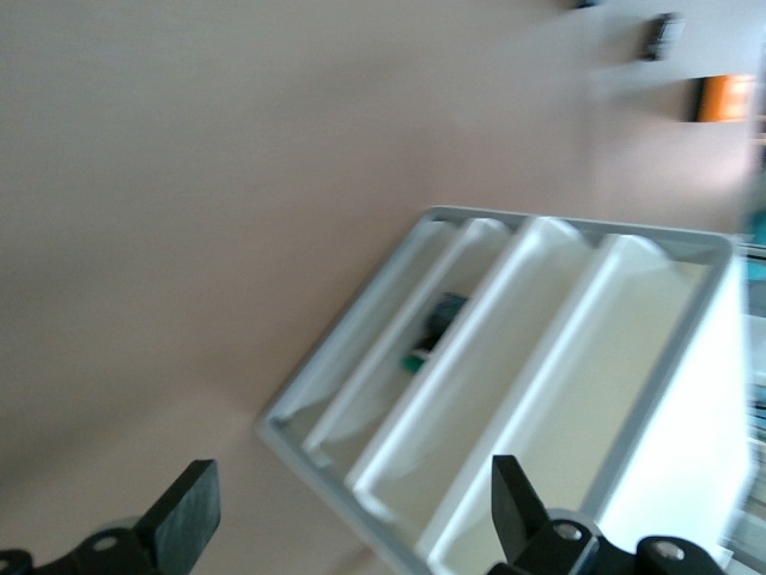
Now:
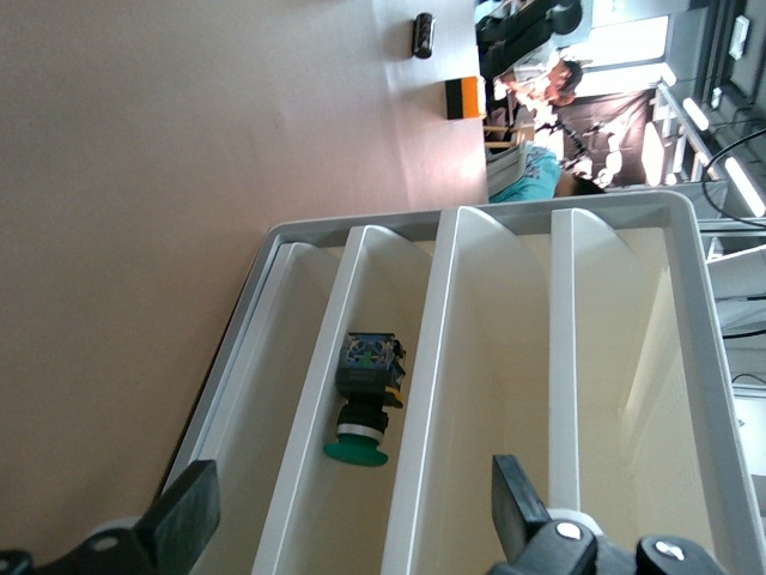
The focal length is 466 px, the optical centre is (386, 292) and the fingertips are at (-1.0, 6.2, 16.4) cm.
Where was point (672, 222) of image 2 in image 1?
[711, 264]
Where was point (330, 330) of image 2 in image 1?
[419, 290]
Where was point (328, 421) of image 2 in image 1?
[406, 345]
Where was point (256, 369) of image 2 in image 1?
[380, 302]
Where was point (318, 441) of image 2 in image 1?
[395, 355]
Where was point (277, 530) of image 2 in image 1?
[338, 404]
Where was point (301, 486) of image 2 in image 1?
[364, 379]
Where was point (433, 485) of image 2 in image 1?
[431, 405]
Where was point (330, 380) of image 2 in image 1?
[415, 319]
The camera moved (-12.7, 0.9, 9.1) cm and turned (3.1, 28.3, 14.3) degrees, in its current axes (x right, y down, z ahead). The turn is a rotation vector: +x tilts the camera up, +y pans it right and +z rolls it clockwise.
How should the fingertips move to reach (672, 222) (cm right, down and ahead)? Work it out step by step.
Match in image 1: (711, 264)
Lens distortion: small
Corrected for the turn = (711, 264) rotated by (-3.1, -28.3, -14.3) degrees = (431, 252)
Parallax in x = 431 − 672 = -241 px
Pixels from centre = 431 − 386 = 45 px
Depth = (focal length × move right − pixels from centre × move ahead) ÷ parallax = (466 × (-12.7) − 45 × 9.1) ÷ (-241) = (-5918.2 − 409.5) ÷ (-241) = -6327.7 ÷ (-241) = 26.3 cm
Right of the camera ≈ 16.3 cm
Down from the camera ≈ -4.0 cm
From the fingertips = (right, down, depth) − fingertips = (16.3, -4.0, 26.3) − (-1.0, 6.2, 16.4) = (17.3, -10.2, 9.9) cm
Between the fingers? no
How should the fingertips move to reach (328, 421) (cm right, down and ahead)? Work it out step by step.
Match in image 1: (406, 345)
Lens distortion: small
Corrected for the turn = (406, 345) rotated by (-3.1, -28.3, -14.3) degrees = (181, 402)
Parallax in x = 181 − 328 = -147 px
Pixels from centre = 181 − 386 = -205 px
Depth = (focal length × move right − pixels from centre × move ahead) ÷ parallax = (466 × (-12.7) − (-205) × 9.1) ÷ (-147) = (-5918.2 − (-1865.5)) ÷ (-147) = -4052.7 ÷ (-147) = 27.6 cm
Right of the camera = (x − centre x) × depth ÷ focal length = (328 − 386) × 27.6 ÷ 466 = -3.4 cm
Down from the camera = (y − centre y) × depth ÷ focal length = (421 − 292) × 27.6 ÷ 466 = 7.6 cm
From the fingertips = (right, down, depth) − fingertips = (-3.4, 7.6, 27.6) − (-1.0, 6.2, 16.4) = (-2.4, 1.4, 11.2) cm
Between the fingers? no
